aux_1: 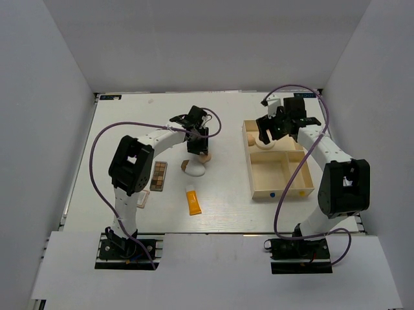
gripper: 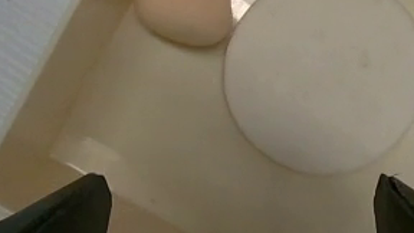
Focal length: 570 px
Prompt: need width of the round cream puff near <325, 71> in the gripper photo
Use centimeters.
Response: 8.7

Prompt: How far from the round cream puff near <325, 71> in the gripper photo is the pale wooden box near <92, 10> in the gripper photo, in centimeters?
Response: 9.8

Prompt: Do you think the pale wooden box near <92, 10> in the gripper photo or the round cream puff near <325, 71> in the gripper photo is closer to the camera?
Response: pale wooden box

